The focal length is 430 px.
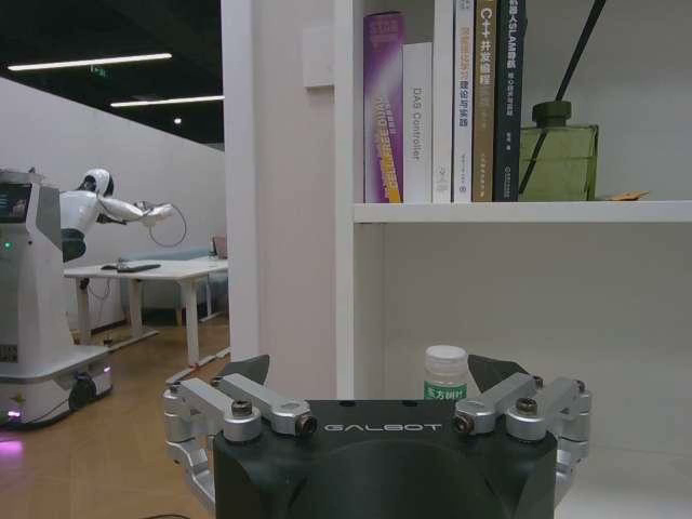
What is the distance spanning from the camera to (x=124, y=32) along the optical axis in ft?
18.447

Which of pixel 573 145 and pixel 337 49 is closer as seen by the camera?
pixel 337 49

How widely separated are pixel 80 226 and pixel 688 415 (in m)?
2.779

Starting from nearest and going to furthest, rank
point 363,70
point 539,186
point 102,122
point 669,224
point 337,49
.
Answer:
point 337,49 → point 363,70 → point 539,186 → point 669,224 → point 102,122

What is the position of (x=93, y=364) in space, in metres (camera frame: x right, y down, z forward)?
(-1.476, 0.583, 2.468)

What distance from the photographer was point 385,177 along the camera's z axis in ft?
1.514

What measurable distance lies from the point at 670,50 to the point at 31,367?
2694 mm

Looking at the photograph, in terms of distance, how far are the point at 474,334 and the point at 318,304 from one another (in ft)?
0.804

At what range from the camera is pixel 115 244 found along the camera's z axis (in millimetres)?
3810

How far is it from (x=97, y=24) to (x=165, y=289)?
149.61 inches

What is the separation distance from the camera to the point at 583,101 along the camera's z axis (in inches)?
22.53

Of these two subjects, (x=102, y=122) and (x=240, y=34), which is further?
(x=102, y=122)

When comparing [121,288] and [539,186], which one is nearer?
[539,186]

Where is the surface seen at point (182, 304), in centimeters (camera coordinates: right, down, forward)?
(-158.7, 37.8, 411.4)

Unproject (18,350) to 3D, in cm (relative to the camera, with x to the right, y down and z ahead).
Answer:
(-166.0, 43.4, 213.9)

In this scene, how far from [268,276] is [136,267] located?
2.923 metres

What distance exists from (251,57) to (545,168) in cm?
47.0

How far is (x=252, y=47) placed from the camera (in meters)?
0.662

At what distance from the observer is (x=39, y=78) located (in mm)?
6087

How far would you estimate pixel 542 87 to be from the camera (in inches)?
22.90

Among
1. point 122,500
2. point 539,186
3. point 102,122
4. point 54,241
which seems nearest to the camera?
point 539,186

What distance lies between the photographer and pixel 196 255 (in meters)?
4.376

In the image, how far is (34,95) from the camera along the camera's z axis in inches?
128.21
